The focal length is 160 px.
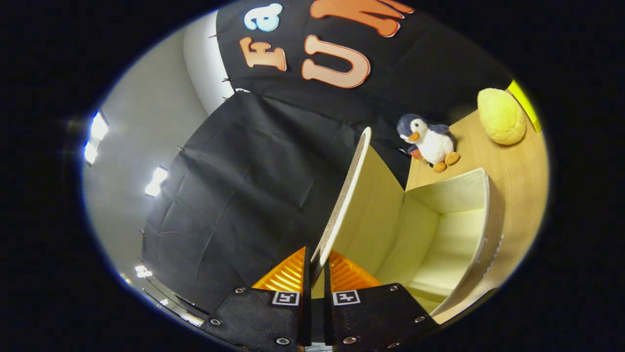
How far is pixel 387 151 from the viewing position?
35.41 inches

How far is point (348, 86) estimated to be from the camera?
2.036 feet

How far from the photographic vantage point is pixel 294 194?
83.9 cm

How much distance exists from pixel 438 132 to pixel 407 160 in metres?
0.571

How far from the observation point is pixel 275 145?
0.916 m

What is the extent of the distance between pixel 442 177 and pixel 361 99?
1.848 ft

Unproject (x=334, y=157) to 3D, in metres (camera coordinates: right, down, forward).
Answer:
(0.100, -0.166, 0.927)

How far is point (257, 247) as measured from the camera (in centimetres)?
72.5

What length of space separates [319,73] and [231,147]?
0.715 meters

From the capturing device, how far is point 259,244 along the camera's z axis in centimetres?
73.2

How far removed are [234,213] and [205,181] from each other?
0.304m

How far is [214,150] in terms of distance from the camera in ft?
2.851

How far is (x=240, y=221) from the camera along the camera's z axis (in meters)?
0.760

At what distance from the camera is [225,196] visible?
2.593 ft

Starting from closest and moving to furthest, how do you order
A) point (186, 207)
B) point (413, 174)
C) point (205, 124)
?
1. point (413, 174)
2. point (186, 207)
3. point (205, 124)

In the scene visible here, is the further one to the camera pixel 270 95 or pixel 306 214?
pixel 270 95

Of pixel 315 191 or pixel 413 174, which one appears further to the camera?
pixel 315 191

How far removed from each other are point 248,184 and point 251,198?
96mm

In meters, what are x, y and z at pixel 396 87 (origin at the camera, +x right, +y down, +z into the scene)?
(0.328, -0.452, 0.492)

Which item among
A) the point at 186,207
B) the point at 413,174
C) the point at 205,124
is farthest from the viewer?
the point at 205,124

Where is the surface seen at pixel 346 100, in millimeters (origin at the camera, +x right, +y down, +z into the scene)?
(154, -493, 737)

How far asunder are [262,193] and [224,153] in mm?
399

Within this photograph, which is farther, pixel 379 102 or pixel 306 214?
pixel 306 214
